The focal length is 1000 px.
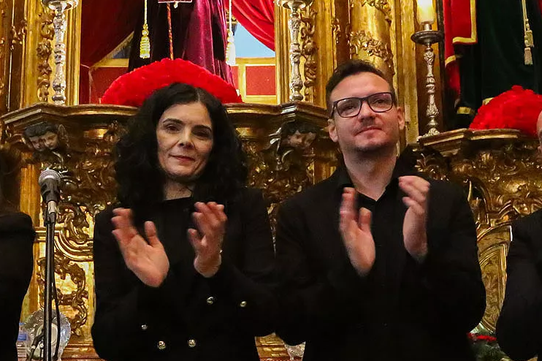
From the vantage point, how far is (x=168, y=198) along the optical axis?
2346mm

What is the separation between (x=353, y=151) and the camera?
2358 mm

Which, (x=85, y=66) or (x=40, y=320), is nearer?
(x=40, y=320)

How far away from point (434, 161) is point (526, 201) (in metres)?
0.49

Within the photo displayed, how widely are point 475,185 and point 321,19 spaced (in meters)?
1.31

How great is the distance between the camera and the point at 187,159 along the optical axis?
2304mm

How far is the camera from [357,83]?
2.35 metres

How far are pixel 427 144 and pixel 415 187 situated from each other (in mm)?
2902

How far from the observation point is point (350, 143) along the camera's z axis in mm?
2352

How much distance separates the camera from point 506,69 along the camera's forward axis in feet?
17.7

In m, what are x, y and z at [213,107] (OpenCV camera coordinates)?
(-0.14, -0.17, 2.40)

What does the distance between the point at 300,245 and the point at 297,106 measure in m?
2.32

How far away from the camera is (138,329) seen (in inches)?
82.0

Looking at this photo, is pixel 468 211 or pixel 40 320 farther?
pixel 40 320

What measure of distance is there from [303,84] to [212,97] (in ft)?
9.11

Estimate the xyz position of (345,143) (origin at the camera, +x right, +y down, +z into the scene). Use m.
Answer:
(0.17, -0.09, 2.37)

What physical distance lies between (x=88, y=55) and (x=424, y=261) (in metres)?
4.10

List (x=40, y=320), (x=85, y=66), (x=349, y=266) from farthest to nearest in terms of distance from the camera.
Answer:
(x=85, y=66) → (x=40, y=320) → (x=349, y=266)

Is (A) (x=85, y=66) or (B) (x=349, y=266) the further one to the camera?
(A) (x=85, y=66)

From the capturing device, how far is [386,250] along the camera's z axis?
2262 mm

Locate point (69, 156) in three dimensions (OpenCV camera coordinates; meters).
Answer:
(-0.95, -0.12, 4.67)

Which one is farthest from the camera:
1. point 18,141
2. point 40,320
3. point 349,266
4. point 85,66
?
point 85,66

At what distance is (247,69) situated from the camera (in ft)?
19.7
